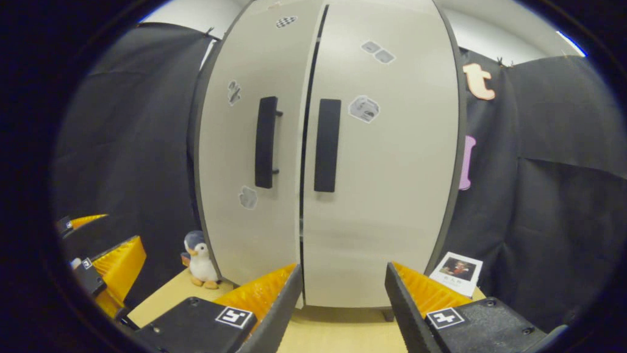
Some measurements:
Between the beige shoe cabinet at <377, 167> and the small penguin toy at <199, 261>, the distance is 61.8cm.
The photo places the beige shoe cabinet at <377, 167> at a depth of 26.8cm.
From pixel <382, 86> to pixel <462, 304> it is 29.6cm.
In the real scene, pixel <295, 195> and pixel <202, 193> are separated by 23.6cm, point to point.
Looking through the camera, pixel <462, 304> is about 5.6cm away.
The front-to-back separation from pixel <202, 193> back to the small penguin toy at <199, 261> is 13.1cm.
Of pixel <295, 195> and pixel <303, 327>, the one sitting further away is pixel <303, 327>.
